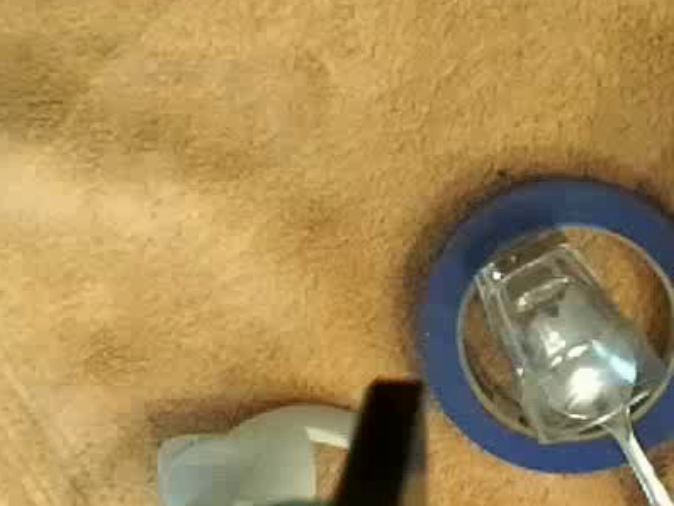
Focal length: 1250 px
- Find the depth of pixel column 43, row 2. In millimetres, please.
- 492 mm.
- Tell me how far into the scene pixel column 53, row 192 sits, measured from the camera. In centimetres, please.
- 50.8 cm.
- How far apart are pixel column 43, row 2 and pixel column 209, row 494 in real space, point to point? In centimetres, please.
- 19.5 cm.
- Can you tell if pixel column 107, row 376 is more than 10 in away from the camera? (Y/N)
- Y.
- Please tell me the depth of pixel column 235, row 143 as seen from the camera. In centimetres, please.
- 49.3 cm.
